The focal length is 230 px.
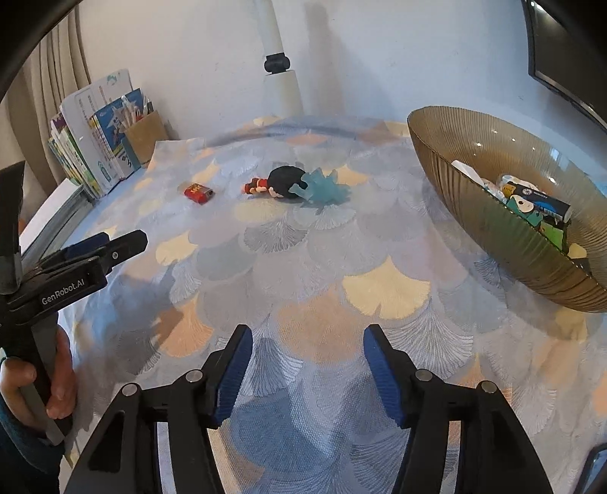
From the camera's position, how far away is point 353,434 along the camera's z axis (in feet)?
0.302

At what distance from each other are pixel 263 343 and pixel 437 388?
0.322 feet

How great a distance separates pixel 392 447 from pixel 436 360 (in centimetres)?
5.2

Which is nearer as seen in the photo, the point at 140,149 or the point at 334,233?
the point at 334,233

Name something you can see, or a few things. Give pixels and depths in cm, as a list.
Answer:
- ribbed amber bowl (474, 205): 9.1 cm
- figurine (281, 184): 19.9 cm
- flash drive (198, 193): 24.3 cm

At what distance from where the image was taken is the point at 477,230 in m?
0.103

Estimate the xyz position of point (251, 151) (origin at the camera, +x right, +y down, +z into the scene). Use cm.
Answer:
(-7.2, -15.5, 27.6)

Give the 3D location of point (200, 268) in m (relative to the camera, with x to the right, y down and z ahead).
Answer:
(-0.087, 0.000, 0.180)

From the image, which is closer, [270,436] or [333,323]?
[270,436]

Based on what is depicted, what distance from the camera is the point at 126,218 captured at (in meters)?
0.274

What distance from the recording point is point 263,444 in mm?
94

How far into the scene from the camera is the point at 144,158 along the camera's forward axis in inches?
16.19

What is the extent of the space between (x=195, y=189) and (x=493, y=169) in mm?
360

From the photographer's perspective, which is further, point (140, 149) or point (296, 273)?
point (140, 149)

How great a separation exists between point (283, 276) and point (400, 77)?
0.344m

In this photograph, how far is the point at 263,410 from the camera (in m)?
0.107

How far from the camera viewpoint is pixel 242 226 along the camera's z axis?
20.4 centimetres

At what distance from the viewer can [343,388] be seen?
0.109 metres
